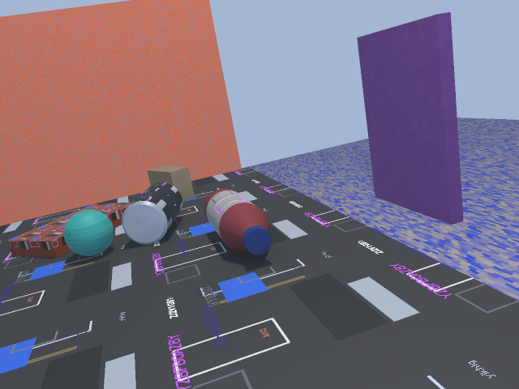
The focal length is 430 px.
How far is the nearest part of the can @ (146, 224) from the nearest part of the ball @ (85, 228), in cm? 1.5
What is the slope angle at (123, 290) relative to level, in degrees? 0
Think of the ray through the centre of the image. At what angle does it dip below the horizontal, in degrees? 15
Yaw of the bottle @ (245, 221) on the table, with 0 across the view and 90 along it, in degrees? 72
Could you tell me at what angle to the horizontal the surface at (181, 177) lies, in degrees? 90
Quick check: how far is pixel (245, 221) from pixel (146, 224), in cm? 19.0
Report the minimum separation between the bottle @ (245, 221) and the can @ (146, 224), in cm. 5.4
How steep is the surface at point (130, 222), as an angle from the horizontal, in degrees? 90
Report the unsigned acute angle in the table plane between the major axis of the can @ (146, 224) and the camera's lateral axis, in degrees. 89
